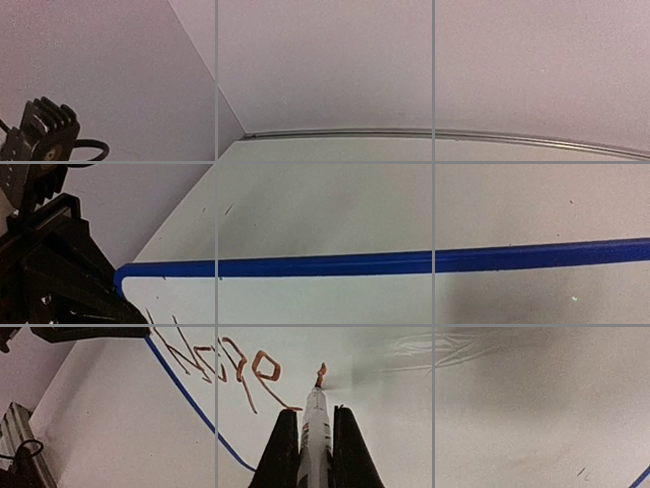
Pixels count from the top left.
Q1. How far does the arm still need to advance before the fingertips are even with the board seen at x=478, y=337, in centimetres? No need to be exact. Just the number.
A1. 2

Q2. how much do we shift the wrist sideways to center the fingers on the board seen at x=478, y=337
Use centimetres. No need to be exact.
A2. right by 5

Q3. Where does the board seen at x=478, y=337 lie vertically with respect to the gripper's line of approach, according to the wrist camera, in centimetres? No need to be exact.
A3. up by 1

